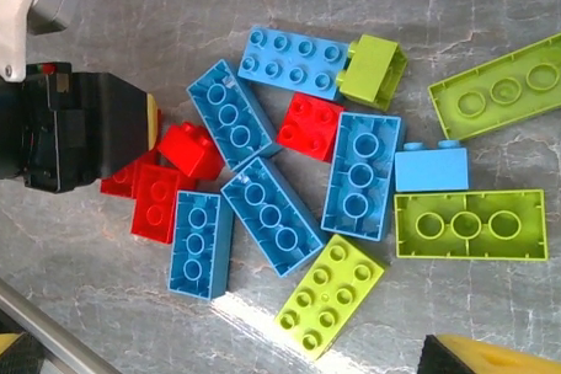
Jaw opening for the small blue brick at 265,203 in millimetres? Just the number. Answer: 35
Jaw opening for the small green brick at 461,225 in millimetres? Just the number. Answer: 32
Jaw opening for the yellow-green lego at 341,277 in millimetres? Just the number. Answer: 31
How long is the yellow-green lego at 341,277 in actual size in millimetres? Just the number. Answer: 61
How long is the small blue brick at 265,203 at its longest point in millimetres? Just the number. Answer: 64
